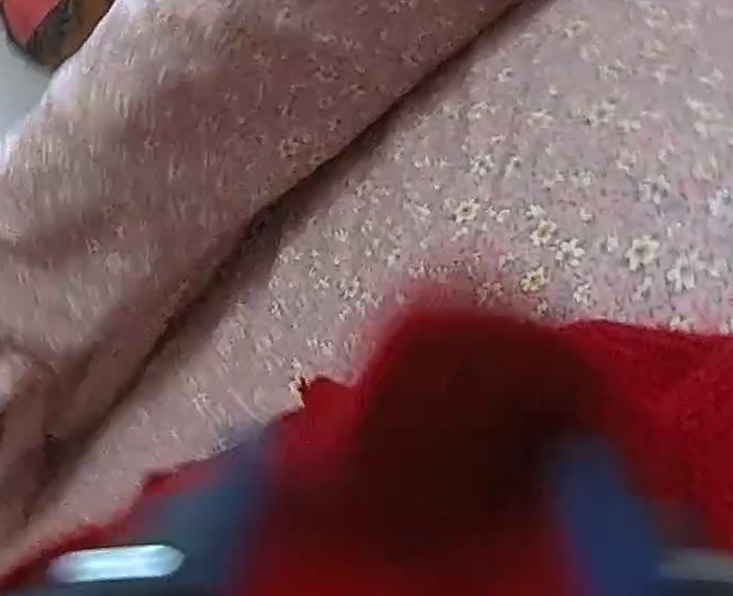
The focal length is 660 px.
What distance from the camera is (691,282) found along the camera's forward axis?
0.559 ft

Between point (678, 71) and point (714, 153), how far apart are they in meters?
0.045

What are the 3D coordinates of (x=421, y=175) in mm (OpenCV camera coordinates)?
(26, -58, 308)

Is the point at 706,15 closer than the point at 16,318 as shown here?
Yes

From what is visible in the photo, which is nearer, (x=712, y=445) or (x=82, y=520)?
(x=712, y=445)

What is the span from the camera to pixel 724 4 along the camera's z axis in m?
0.201

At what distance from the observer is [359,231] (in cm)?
32.8

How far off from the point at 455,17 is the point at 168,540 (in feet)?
0.961

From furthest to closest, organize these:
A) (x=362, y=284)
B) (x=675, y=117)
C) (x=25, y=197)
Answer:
1. (x=25, y=197)
2. (x=362, y=284)
3. (x=675, y=117)

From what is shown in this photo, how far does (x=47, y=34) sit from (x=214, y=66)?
2.250 metres

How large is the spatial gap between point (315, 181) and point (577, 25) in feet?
0.608

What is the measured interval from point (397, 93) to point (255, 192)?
0.313 ft

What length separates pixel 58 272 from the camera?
15.53 inches

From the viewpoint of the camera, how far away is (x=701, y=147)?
0.186 m

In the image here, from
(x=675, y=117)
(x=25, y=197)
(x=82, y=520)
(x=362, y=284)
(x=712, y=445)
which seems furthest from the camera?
(x=82, y=520)

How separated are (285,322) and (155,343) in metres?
0.154

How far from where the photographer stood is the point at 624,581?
6.9 centimetres

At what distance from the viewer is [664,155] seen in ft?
0.645

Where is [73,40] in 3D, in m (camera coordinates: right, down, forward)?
(-1.083, -0.921, 2.108)

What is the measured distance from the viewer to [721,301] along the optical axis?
160 millimetres

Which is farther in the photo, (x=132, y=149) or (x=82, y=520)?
(x=82, y=520)

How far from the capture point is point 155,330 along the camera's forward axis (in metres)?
0.438

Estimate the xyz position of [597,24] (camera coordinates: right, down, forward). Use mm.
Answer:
(99, -118, 256)
